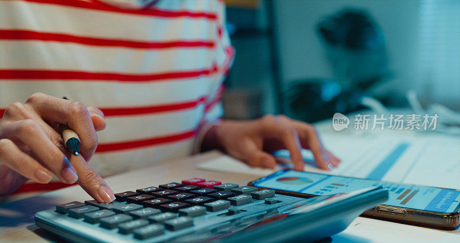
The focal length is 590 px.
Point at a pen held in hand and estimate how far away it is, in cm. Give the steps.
Position in the image: (71, 139)
Edges: (62, 97), (76, 155)
Size in the image = √((76 - 62)² + (155 - 97)²) = 60 px
Actual size ≈ 7.0 cm
Depth = focal length · actual size / size in the image = 590 · 7.0 / 60 = 68.8 cm
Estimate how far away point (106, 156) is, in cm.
103.0
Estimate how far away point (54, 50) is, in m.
0.98
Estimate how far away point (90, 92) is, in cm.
101.7
